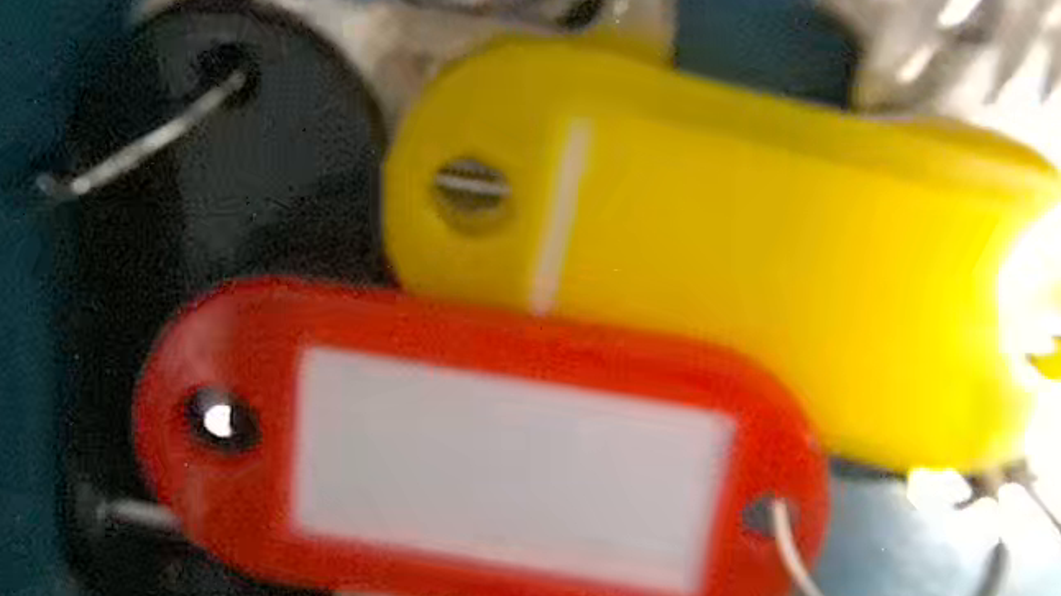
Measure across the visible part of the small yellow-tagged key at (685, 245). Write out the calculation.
Physical span ≈ 4.0 cm
Edges: (383, 181), (1024, 318)
Span in pixels = √((1024 − 383)² + (318 − 181)²) = 655 px
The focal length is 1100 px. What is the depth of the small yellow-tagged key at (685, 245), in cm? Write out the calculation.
Depth = focal length × physical span / span in pixels = 1100 × 4.0 / 655 = 6.7 cm
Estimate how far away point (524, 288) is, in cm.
7.0
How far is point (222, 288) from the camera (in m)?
0.072
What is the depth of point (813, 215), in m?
0.067
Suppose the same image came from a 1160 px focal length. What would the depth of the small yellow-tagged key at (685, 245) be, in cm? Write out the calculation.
Depth = focal length × physical span / span in pixels = 1160 × 4.0 / 655 = 7.1 cm
